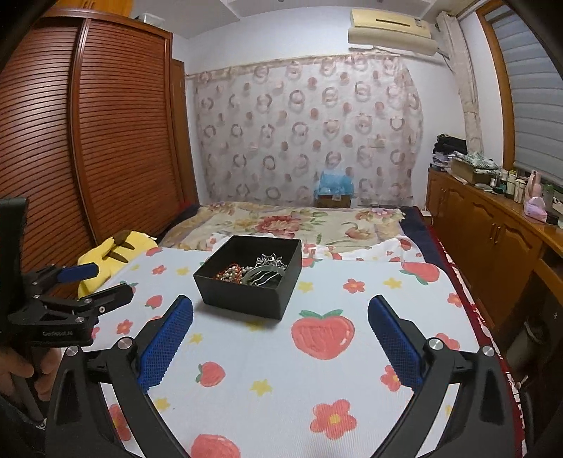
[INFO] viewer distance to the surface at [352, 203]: 205.5 cm
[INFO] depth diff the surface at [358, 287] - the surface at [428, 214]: -148.6 cm
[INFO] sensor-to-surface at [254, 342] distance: 24.3 cm
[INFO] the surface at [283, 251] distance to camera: 36.3 cm
